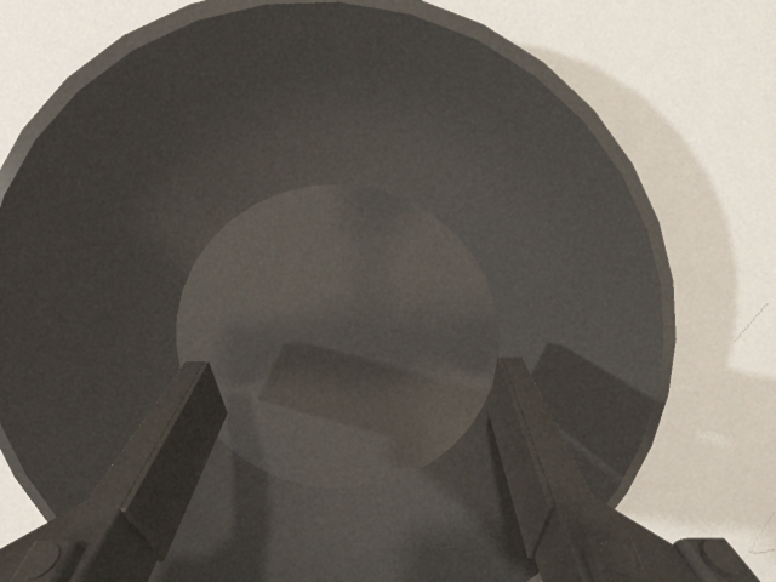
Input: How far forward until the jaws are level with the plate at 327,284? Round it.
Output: 2 centimetres
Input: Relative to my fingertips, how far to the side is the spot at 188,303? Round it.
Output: left: 5 centimetres
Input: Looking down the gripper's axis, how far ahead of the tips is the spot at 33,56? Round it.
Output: 4 centimetres
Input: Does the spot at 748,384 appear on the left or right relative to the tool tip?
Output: right
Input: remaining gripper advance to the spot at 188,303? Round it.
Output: 2 centimetres
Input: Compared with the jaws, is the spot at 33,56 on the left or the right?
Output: left
